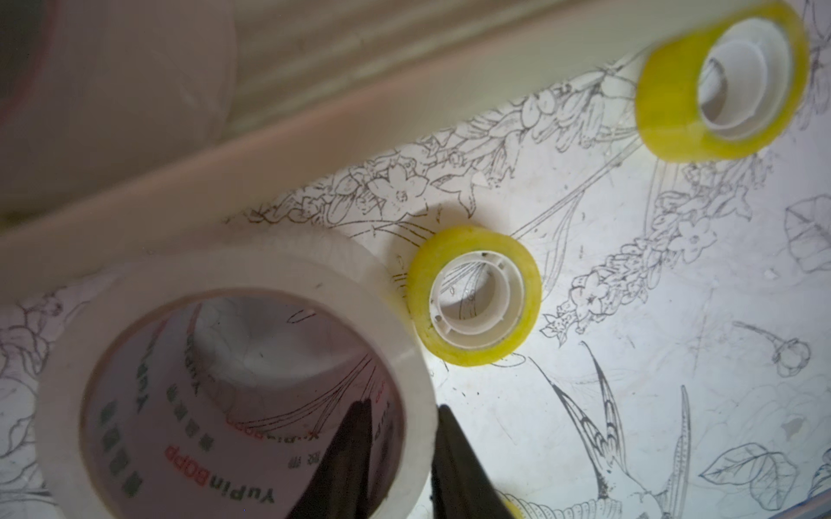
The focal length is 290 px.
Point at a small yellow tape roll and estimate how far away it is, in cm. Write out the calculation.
Position in the image: (457, 244)
Opposite edges: (407, 296), (541, 296)
Apparent size = 541 - 407 = 134 px
Actual size ≈ 5.1 cm
Distance from the camera = focal length * actual size / apparent size = 290 * 5.1 / 134 = 11.0 cm
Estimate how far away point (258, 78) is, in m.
0.10
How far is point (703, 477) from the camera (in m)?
0.16
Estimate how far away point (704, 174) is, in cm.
12.5
